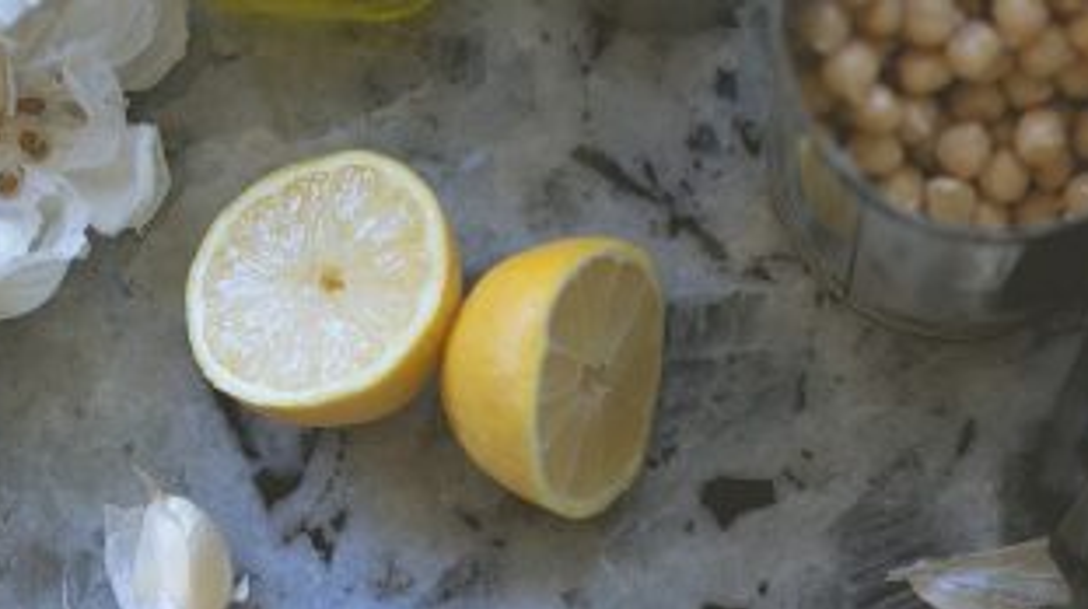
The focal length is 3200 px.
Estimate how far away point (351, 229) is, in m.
0.69
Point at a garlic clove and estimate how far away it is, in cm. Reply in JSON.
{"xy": [169, 568], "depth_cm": 68.7}
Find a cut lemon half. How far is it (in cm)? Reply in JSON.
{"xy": [557, 372], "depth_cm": 66.6}
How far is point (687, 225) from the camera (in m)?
0.72
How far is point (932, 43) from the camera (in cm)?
64.7
